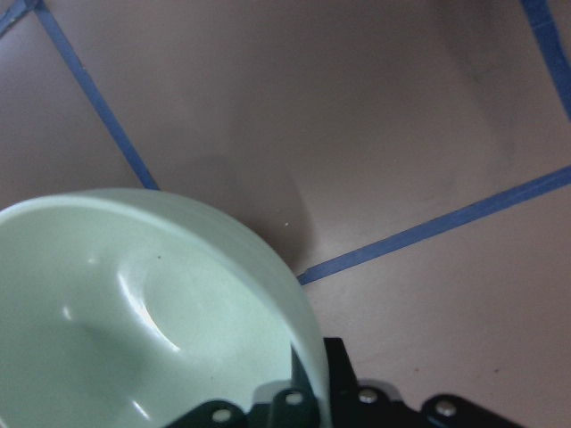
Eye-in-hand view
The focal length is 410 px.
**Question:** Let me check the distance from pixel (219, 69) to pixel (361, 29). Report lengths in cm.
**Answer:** 8.5

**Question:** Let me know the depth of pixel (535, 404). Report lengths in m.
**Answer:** 0.274

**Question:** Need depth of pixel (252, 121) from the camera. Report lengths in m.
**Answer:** 0.254

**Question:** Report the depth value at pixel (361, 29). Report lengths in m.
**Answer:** 0.222

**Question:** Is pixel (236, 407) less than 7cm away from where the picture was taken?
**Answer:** No.

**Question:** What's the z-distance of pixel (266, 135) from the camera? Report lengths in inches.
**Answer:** 10.0

